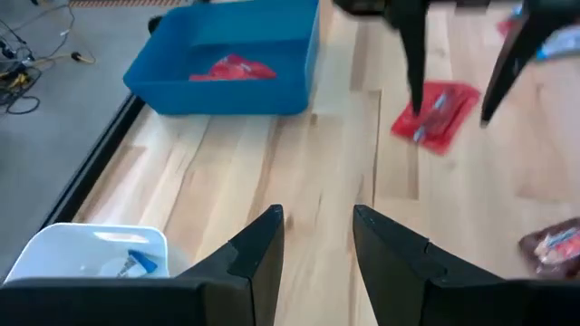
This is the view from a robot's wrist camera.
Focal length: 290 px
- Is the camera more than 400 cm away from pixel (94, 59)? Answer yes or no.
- No.
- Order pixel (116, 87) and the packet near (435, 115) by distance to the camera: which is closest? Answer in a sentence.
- The packet near (435, 115) is closest.
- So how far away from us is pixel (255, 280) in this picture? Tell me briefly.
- About 6.1 cm.
